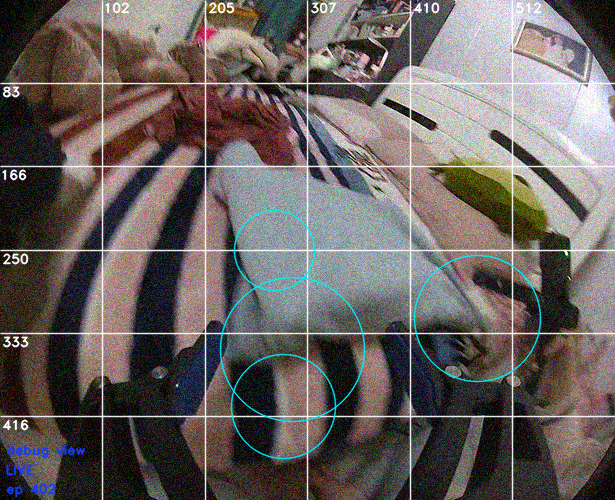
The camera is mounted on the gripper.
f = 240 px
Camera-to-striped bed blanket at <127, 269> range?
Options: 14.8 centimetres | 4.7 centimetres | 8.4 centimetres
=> 14.8 centimetres
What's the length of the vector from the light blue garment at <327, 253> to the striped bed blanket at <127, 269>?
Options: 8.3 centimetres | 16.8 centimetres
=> 16.8 centimetres
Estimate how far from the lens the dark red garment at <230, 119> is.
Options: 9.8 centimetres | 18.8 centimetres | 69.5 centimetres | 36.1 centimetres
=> 36.1 centimetres
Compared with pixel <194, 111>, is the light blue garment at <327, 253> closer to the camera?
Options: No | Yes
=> Yes
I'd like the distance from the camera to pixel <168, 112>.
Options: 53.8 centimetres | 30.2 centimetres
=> 30.2 centimetres
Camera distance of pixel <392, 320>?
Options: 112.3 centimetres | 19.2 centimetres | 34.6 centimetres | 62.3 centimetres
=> 19.2 centimetres
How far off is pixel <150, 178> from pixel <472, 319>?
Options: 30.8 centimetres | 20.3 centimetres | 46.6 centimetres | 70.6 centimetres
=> 46.6 centimetres
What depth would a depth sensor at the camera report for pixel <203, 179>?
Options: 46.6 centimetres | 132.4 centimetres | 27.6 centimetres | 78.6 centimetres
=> 27.6 centimetres
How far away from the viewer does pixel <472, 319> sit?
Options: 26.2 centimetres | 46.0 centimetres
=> 26.2 centimetres
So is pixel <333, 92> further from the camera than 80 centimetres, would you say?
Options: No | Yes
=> Yes
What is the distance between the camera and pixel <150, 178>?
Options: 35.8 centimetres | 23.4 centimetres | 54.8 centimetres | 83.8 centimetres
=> 23.4 centimetres
